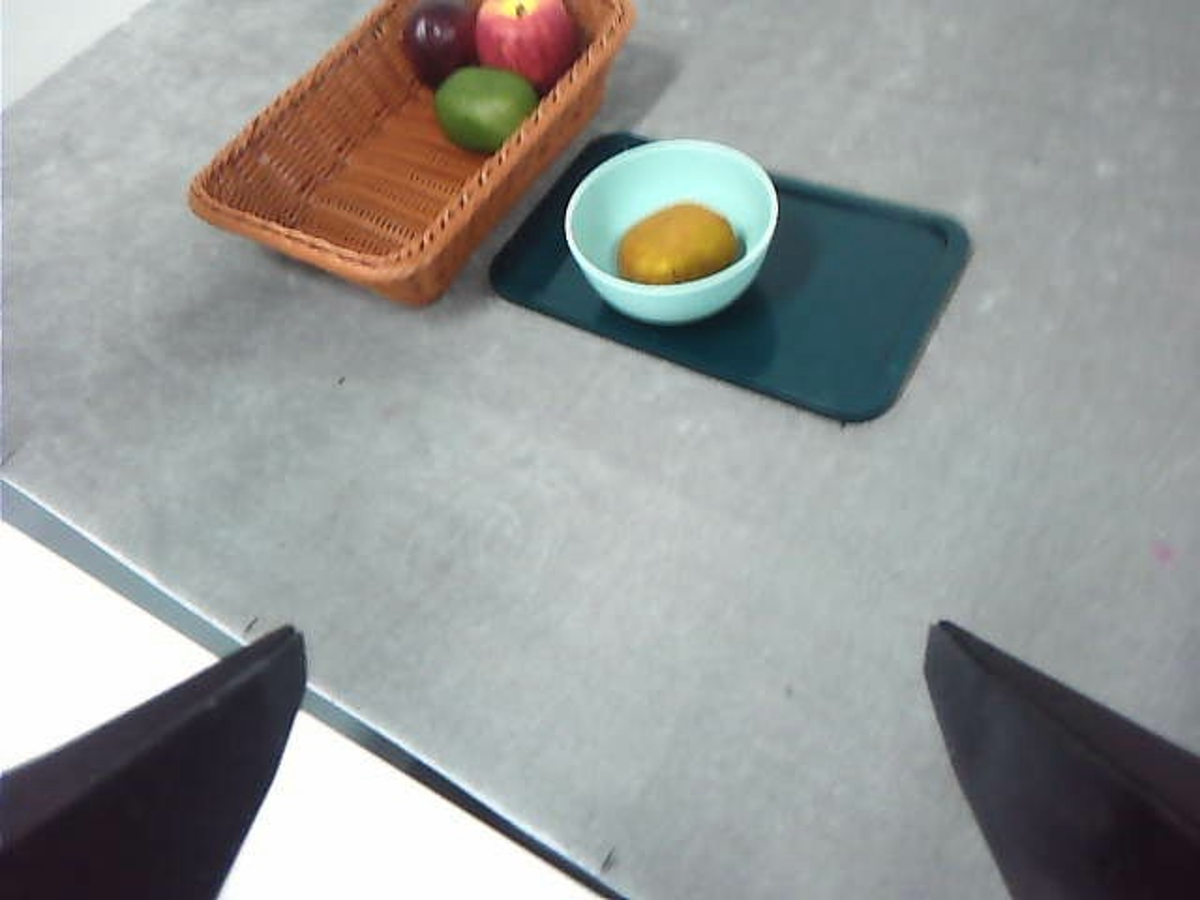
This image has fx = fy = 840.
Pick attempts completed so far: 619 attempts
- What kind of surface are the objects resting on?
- A mottled grey tabletop
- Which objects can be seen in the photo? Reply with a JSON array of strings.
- ["wicker basket", "dark purple round fruit", "red apple", "green fruit", "light turquoise bowl", "yellow-brown fruit", "dark teal tray", "black gripper fingers"]
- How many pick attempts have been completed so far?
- 619 attempts
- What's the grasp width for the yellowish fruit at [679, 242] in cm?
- 7 cm
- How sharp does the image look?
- Slightly soft and grainy
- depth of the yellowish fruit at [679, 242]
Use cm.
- 47 cm
